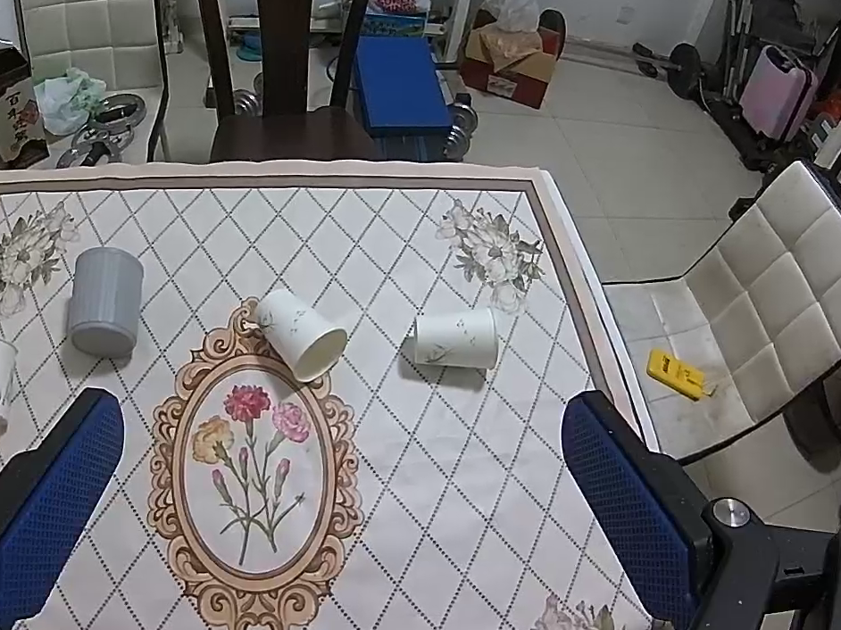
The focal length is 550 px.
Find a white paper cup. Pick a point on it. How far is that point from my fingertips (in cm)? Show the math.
Where the fingertips would meet: at (344, 392), depth ≈ 12.9 cm
White paper cup: at (446, 340), depth ≈ 57.8 cm
Forward = object depth - fingertip depth = 57.8 - 12.9 = 44.9 cm
Right of the fingertips ≈ 11.4 cm
Down from the fingertips ≈ 7.1 cm
Distance = √(forward² + right² + down²) = √(44.9² + 11.4² + 7.1²) = 46.9 cm
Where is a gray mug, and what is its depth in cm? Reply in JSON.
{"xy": [104, 308], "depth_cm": 54.6}
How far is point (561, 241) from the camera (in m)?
0.758
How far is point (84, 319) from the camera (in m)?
0.535
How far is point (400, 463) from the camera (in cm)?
53.7
